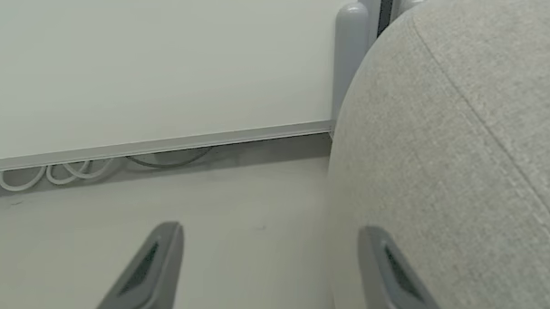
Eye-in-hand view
the pale wall @ 14,27 depth (cm) = 50.6
camera depth of the spot at 263,302 (cm) = 49.6
the spot at 163,32 / the pale wall @ 14,27 distance (cm) = 16.2
the spot at 52,160 distance from viewpoint (cm) = 61.6
deeper object, the spot at 330,16 vs the spot at 470,306 = spot at 330,16
the spot at 56,81 distance to camera (cm) = 55.1
the spot at 52,160 ↔ the spot at 56,81 distance (cm) = 12.6
